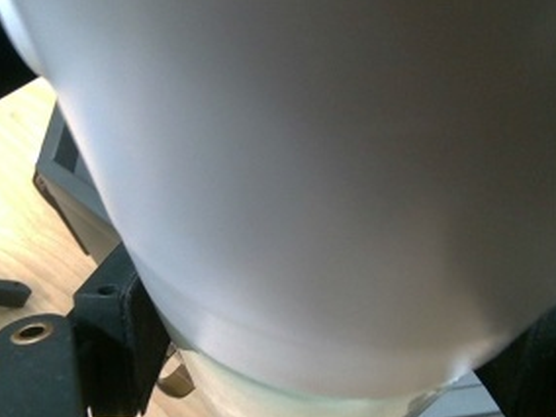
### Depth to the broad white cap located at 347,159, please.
Around 36 millimeters

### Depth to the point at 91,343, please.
Around 70 millimeters

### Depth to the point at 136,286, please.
Around 75 millimeters

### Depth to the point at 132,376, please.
Around 73 millimeters

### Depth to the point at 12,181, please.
Around 384 millimeters

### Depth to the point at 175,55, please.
Around 34 millimeters

